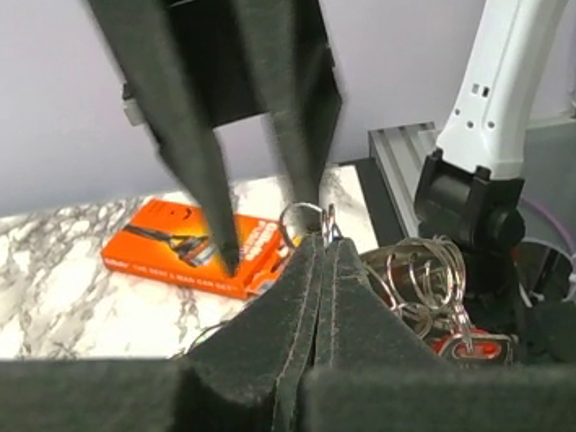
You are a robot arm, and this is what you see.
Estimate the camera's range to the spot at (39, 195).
0.876 m.
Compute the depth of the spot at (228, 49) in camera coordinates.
0.200 m.
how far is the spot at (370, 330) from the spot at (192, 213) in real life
0.669 m.
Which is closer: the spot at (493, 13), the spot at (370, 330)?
The spot at (370, 330).
